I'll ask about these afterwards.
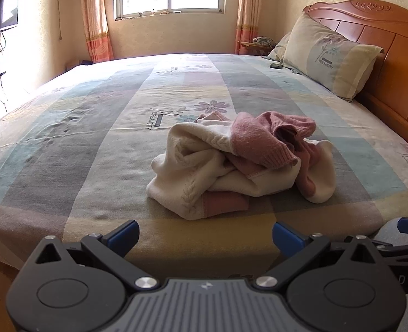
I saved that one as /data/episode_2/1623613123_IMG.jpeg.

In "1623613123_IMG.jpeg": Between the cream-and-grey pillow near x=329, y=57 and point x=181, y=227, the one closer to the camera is point x=181, y=227.
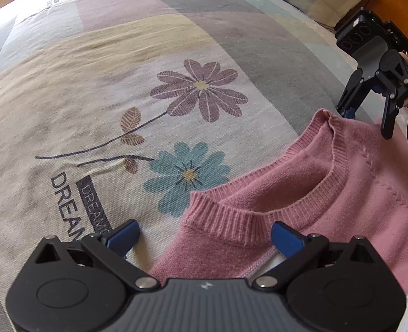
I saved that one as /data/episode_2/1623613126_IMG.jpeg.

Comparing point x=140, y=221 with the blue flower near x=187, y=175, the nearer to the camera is point x=140, y=221.
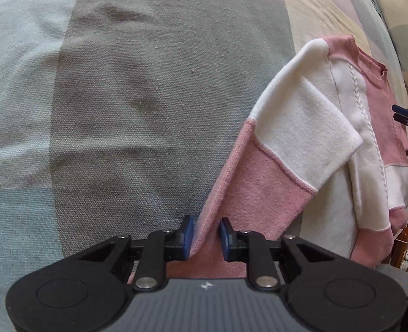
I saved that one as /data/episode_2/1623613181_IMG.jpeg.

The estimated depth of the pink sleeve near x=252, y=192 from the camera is 15.2 cm.
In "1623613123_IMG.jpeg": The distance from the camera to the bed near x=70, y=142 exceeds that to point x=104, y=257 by 38.9 cm.
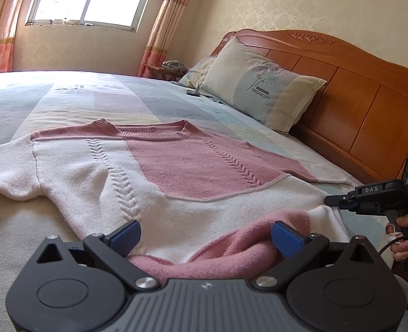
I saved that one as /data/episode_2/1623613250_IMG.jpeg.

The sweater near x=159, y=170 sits 31.1 cm from the camera.
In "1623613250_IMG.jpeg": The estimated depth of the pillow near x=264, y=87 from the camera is 91.3 cm.
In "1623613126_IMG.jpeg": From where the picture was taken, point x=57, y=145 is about 15.1 cm away.
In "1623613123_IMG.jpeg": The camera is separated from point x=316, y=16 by 117.5 cm.
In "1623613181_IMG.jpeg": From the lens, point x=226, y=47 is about 16.2 cm away.
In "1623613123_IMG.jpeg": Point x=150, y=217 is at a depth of 30.1 cm.
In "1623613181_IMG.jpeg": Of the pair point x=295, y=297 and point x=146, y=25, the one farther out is point x=146, y=25.
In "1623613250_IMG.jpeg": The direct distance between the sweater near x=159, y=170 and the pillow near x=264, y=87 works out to 79.9 cm.
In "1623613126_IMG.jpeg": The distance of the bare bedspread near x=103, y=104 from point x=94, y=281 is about 17.5 cm.
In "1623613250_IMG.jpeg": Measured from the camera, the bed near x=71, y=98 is 50.3 cm away.
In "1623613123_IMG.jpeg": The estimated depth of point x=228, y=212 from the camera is 30.9 cm.
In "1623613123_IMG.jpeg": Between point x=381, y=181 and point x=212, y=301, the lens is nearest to point x=212, y=301.
